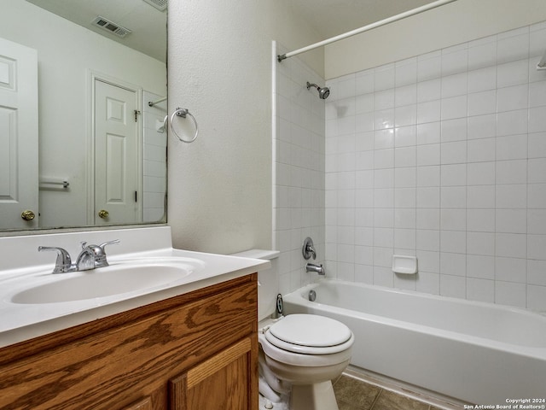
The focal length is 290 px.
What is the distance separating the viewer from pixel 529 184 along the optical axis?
1792 mm

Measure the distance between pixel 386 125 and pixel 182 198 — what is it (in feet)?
5.65

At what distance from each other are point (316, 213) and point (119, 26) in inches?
69.2

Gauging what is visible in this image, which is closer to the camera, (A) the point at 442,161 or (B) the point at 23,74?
(B) the point at 23,74

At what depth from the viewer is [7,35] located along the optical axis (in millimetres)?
832

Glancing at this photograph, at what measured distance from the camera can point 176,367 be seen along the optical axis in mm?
632

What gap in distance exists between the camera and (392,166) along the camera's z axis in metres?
2.24

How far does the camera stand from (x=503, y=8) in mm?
1855

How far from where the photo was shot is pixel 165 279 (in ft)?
3.00

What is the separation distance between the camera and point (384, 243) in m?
2.27

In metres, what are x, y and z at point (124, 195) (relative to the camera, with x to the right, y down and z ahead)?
(-0.57, -0.04, 1.12)

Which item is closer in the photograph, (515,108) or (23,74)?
(23,74)

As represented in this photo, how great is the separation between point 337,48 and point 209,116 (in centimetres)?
165

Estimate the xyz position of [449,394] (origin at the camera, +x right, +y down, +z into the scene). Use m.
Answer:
(0.89, 0.95, 1.45)

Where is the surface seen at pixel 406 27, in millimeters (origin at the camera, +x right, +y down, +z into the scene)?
(1008, -1337, 2184)

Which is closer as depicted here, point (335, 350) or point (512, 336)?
point (335, 350)

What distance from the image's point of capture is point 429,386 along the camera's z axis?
4.92 feet

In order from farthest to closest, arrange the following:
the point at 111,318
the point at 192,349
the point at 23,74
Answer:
the point at 23,74 → the point at 192,349 → the point at 111,318

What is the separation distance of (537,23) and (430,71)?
60 cm

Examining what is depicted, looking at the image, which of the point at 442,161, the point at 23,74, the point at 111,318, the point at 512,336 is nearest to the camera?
the point at 111,318

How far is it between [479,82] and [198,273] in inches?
86.9

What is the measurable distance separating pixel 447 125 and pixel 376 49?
0.84 metres

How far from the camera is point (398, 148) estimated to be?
2.22 meters
